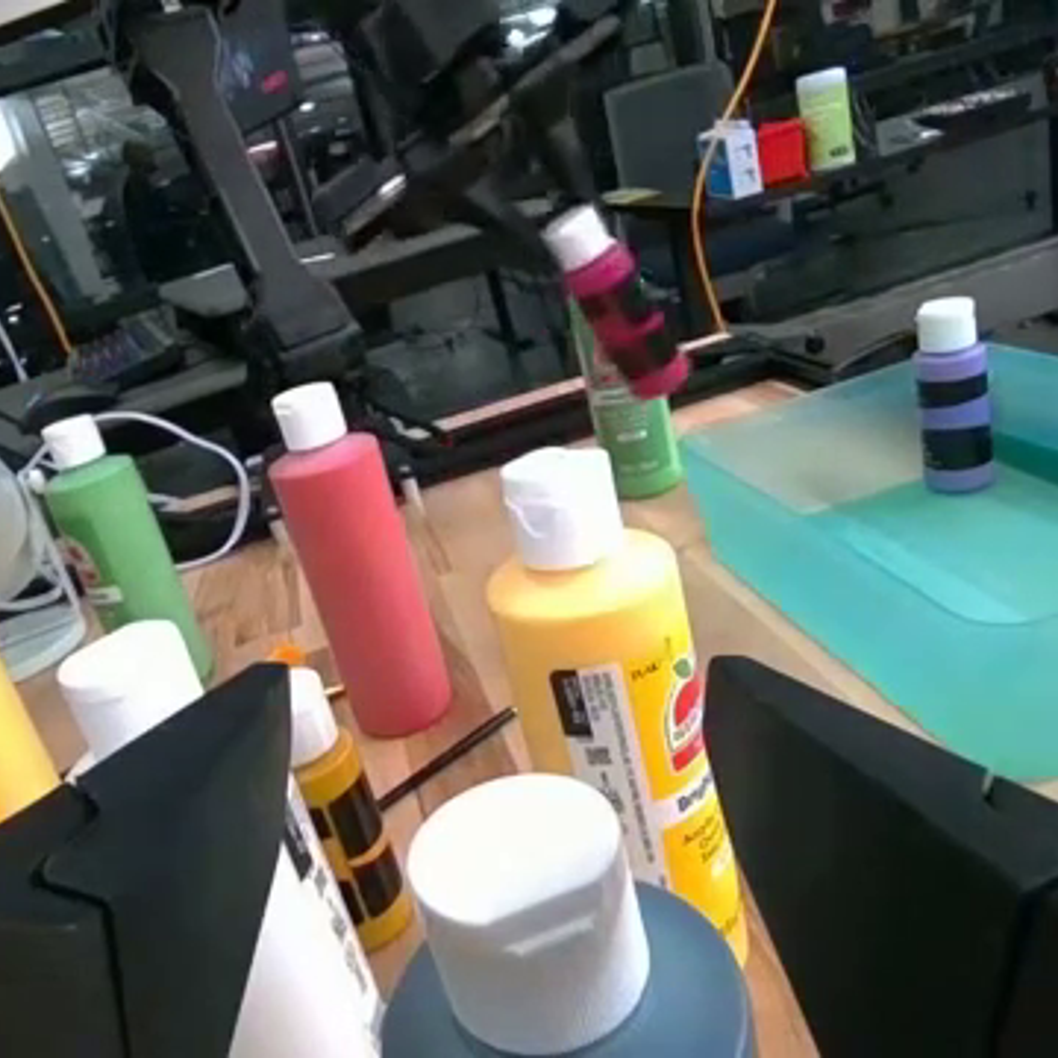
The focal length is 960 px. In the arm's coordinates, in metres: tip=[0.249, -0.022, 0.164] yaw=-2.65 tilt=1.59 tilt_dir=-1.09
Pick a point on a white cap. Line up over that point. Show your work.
White cap: at (518, 877)
Spot straight below the gripper: (580, 902)
Offset right in the image ≈ -0.007 m
Offset up in the image ≈ 0.004 m
Image right, in the arm's axes = (cos(yaw), sin(yaw)) = (cos(-2.65), sin(-2.65)) = (-0.882, -0.472)
Image up, in the arm's axes = (-sin(yaw), cos(yaw)) = (0.472, -0.882)
Move = offset right * image right + offset up * image up = -0.007 * (-0.882, -0.472) + 0.004 * (0.472, -0.882) = (0.008, 0.000) m
New position = tip + move = (0.249, -0.022) + (0.008, 0.000) = (0.257, -0.022) m
Length of the move = sqrt(0.008^2 + 0.000^2) = 0.008 m
Lined up already (within 0.02 m)? 0.008 < 0.02, so yes
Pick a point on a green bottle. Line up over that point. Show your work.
Green bottle: at (116, 545)
Spot straight below the gripper: (580, 902)
Offset right in the image ≈ -0.204 m
Offset up in the image ≈ 0.379 m
Image right, in the arm's axes = (cos(yaw), sin(yaw)) = (cos(-2.65), sin(-2.65)) = (-0.882, -0.472)
Image up, in the arm's axes = (-sin(yaw), cos(yaw)) = (0.472, -0.882)
Move = offset right * image right + offset up * image up = -0.204 * (-0.882, -0.472) + 0.379 * (0.472, -0.882) = (0.359, -0.238) m
New position = tip + move = (0.249, -0.022) + (0.359, -0.238) = (0.608, -0.260) m
Length of the move = sqrt(0.359^2 + (-0.238)^2) = 0.431 m
Lined up already (within 0.02 m)? 0.431 >= 0.02, so no
